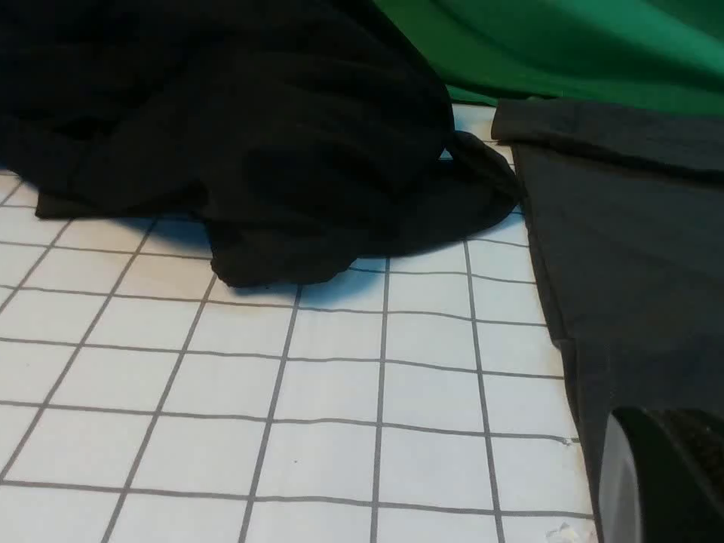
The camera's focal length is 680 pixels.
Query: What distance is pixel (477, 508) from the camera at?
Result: 0.270m
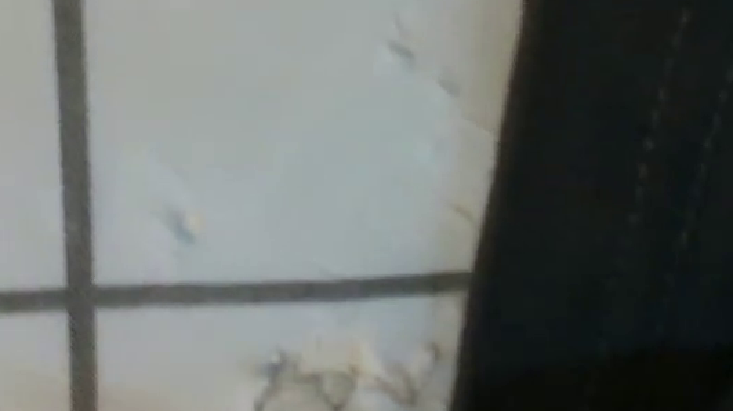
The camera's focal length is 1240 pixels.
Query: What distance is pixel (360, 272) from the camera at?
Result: 0.122m
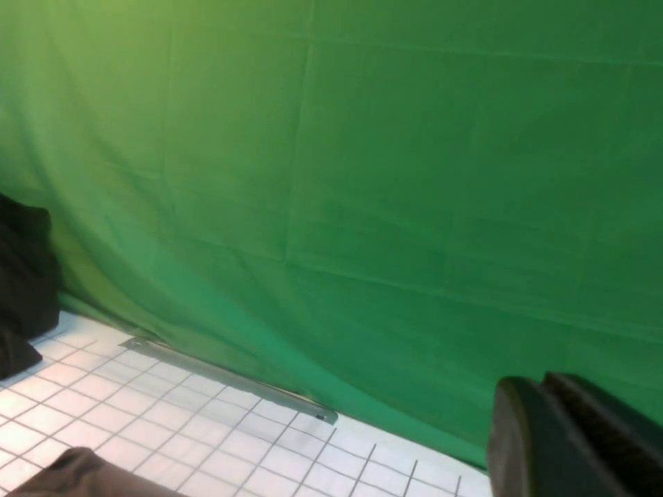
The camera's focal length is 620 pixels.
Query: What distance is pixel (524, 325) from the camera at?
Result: 0.692m
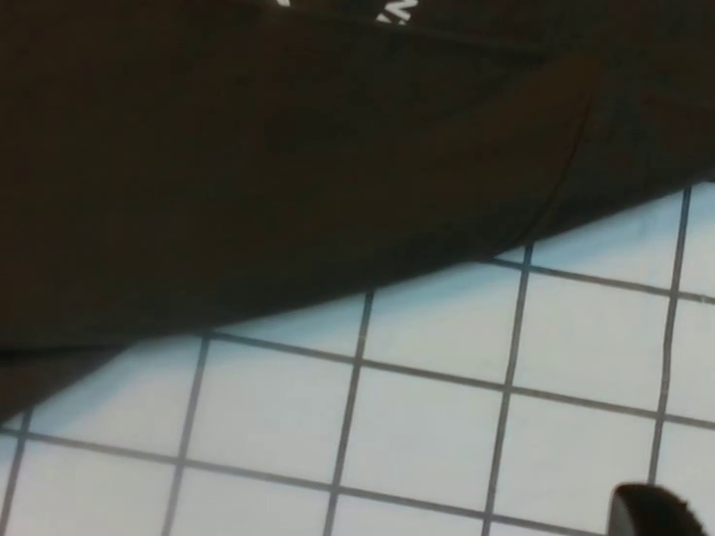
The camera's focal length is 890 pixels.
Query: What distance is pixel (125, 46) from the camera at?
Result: 0.296m
